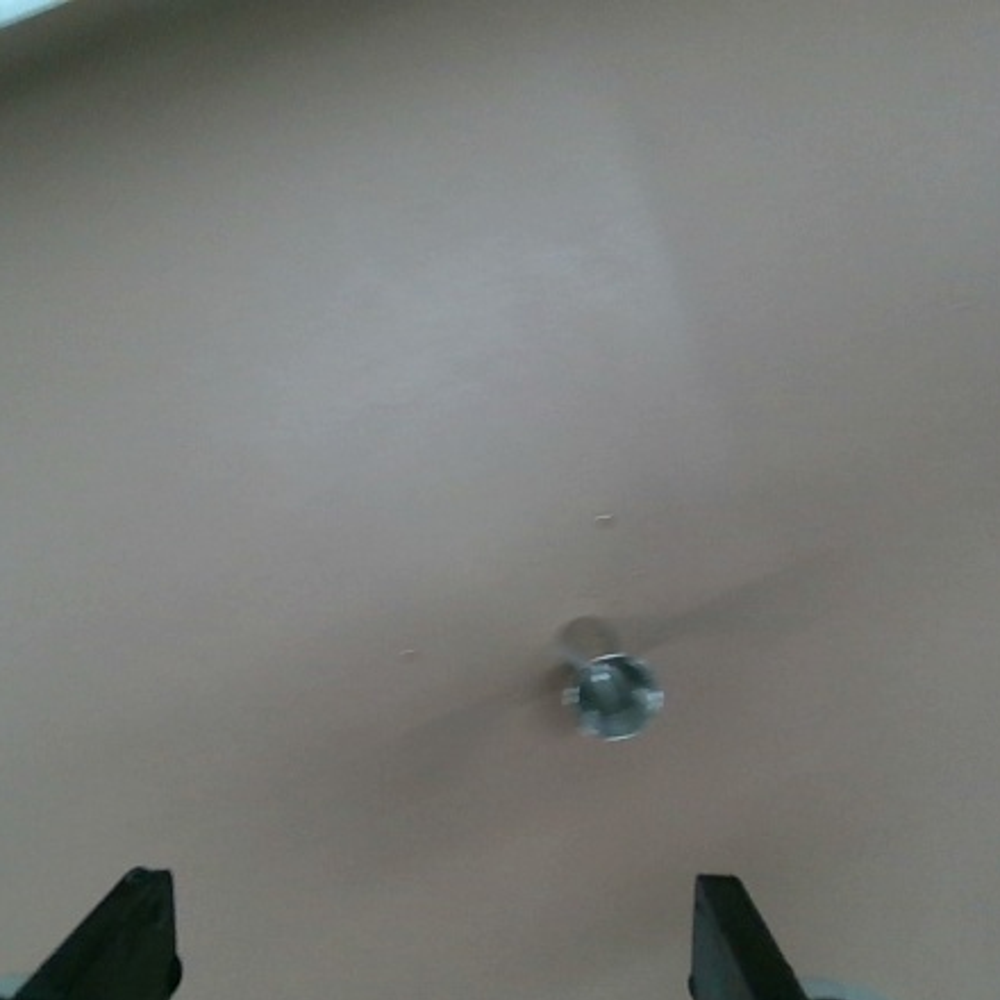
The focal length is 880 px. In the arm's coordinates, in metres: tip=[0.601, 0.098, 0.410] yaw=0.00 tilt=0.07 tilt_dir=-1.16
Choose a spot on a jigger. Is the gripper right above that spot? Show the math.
Jigger: at (612, 689)
Where the gripper would land: (459, 553)
Offset right in the picture: about 0.086 m
Offset up in the picture: about -0.067 m
Picture right, in the arm's axes = (cos(yaw), sin(yaw)) = (cos(0.00), sin(0.00)) = (1.000, 0.000)
Picture up, in the arm's axes = (-sin(yaw), cos(yaw)) = (0.000, 1.000)
Move = offset right * picture right + offset up * picture up = 0.086 * (1.000, 0.000) + (-0.067) * (0.000, 1.000) = (0.086, -0.067) m
Goal = tip + move = (0.601, 0.098) + (0.086, -0.067) = (0.687, 0.031) m
Distance to move = sqrt(0.086^2 + (-0.067)^2) = 0.109 m
Lined up (within 0.02 m)? 0.109 >= 0.02, so no
